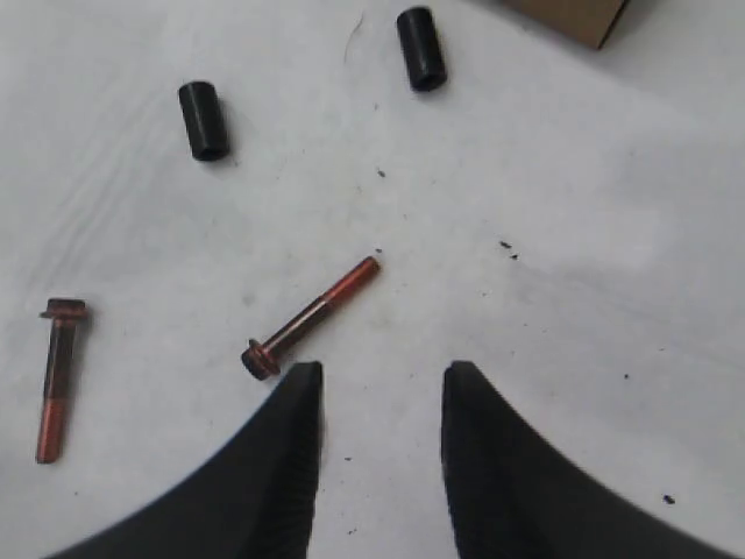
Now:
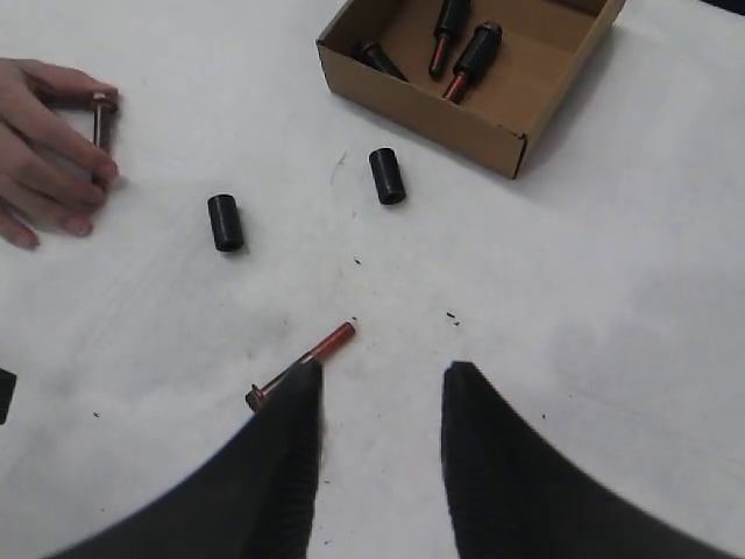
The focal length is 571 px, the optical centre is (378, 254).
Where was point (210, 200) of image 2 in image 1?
[181, 90]
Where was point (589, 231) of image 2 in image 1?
[703, 125]
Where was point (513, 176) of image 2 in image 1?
[599, 46]
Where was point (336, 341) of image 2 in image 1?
[356, 282]
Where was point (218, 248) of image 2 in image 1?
[196, 157]
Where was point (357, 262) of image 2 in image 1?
[381, 174]
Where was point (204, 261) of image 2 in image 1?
[179, 174]
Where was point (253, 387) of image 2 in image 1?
[251, 343]
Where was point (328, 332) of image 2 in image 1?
[345, 270]
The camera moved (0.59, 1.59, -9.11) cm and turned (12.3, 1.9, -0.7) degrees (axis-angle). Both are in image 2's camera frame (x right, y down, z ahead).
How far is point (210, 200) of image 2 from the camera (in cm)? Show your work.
In image 1: (181, 90)
Lens distortion: small
With the camera's turn undone = (181, 90) rotated by (-12.3, -1.9, 0.7) degrees = (169, 213)
Parallax in x = 169 − 210 = -41 px
Pixels from centre = 169 − 378 = -209 px
Depth = (focal length × move right − pixels from centre × move ahead) ÷ parallax = (571 × 0.59 − (-209) × (-9.11)) ÷ (-41) = (336.89 − 1903.99) ÷ (-41) = -1567.1 ÷ (-41) = 38.2 cm
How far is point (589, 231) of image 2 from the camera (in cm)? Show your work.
In image 1: (703, 125)
Lens distortion: small
With the camera's turn undone = (703, 125) rotated by (-12.3, -1.9, 0.7) degrees = (672, 255)
Parallax in x = 672 − 589 = 83 px
Pixels from centre = 672 − 378 = 294 px
Depth = (focal length × move right − pixels from centre × move ahead) ÷ parallax = (571 × 0.59 − 294 × (-9.11)) ÷ 83 = (336.89 − (-2678.34)) ÷ 83 = 3015.23 ÷ 83 = 36.3 cm
